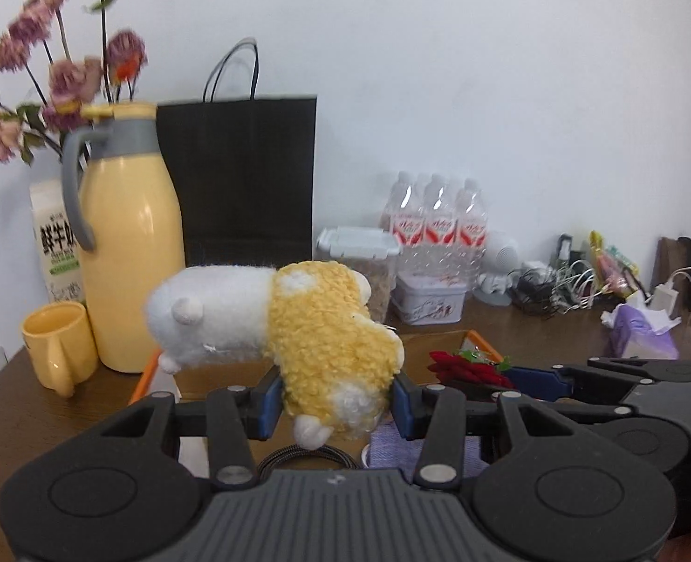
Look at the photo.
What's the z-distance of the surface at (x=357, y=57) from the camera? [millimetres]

506 millimetres

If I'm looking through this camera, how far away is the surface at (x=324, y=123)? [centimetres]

54.2 centimetres

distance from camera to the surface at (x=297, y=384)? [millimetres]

125 millimetres

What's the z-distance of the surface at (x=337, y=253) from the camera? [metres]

0.478 metres

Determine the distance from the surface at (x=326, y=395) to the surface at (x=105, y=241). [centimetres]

31.5 centimetres

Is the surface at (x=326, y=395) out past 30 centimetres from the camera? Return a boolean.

false

